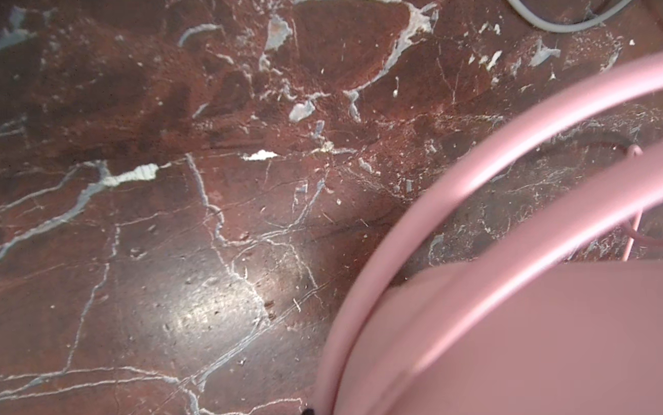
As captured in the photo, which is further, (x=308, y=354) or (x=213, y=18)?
(x=308, y=354)

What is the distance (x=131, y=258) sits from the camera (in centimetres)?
15.1

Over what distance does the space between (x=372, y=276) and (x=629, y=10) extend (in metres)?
0.283

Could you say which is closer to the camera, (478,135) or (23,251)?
(23,251)

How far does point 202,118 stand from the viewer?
0.491ft

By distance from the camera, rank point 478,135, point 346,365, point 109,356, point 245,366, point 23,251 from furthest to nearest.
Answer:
point 478,135
point 245,366
point 109,356
point 23,251
point 346,365

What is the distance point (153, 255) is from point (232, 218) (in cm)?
3.8

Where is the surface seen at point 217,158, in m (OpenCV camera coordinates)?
(-0.051, -0.020, 0.156)

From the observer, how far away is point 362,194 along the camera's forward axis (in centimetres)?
19.0

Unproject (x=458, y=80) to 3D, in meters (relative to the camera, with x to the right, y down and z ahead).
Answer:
(0.070, -0.065, 0.197)

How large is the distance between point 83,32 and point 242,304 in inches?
4.94

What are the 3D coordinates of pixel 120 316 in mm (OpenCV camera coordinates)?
(-97, 47, 155)

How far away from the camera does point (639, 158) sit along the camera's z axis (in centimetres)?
4.7

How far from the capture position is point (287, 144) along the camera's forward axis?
167 millimetres

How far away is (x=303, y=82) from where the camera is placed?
163 millimetres

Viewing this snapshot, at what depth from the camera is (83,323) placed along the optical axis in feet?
0.491

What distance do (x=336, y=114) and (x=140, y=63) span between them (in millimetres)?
86

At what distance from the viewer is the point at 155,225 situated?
15.2cm

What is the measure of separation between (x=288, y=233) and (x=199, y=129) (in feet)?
0.207

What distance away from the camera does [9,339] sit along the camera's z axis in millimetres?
140

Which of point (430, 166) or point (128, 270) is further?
point (430, 166)

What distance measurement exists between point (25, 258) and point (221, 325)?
0.086m

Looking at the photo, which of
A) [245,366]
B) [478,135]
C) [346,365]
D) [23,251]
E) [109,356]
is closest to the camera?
[346,365]
